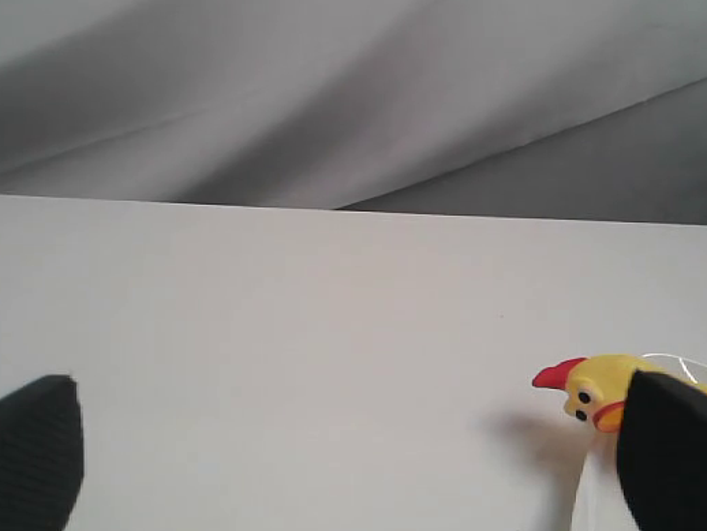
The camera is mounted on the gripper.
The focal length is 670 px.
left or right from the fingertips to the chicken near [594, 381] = right
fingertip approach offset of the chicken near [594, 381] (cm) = 20.6
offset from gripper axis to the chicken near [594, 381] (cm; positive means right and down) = [12.6, 10.5]
